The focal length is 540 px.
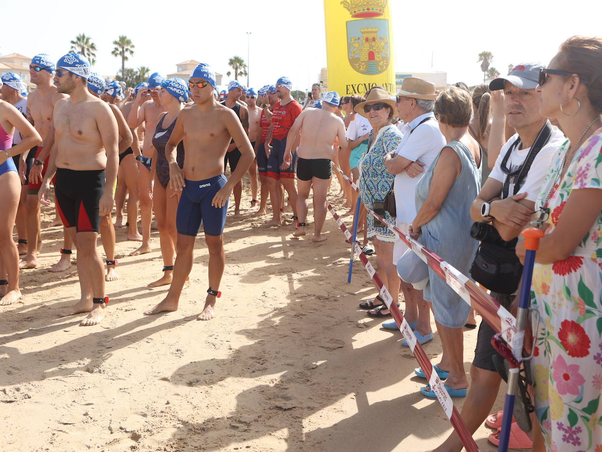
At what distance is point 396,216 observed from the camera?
440 cm

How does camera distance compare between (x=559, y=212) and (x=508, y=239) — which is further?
(x=508, y=239)

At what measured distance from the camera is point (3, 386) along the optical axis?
3682 millimetres

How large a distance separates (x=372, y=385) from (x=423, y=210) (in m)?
1.29

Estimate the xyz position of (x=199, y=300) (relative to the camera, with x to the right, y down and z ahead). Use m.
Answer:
(-1.05, 0.77, 5.57)

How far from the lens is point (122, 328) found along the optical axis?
15.6 feet

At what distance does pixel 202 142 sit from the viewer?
16.1ft

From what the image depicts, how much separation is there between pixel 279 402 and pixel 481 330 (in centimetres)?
148

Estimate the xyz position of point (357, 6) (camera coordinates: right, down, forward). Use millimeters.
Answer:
(1044, -4041, 9874)

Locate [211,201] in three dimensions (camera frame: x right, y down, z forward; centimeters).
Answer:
(-82, -23, 493)

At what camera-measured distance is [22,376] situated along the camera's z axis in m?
3.84

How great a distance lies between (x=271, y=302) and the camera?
18.3 ft

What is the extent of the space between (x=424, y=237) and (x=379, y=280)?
50.7 inches

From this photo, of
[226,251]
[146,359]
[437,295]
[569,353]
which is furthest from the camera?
[226,251]

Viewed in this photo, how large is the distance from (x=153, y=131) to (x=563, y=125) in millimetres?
6265

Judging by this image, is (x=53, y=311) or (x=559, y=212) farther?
(x=53, y=311)

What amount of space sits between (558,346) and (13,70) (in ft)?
303

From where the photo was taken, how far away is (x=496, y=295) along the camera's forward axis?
107 inches

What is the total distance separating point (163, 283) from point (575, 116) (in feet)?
16.3

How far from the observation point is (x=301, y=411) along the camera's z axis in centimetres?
336

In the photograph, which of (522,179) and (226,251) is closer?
(522,179)

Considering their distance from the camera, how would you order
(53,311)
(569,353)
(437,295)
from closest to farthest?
(569,353), (437,295), (53,311)

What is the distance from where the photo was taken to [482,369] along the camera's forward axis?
257cm
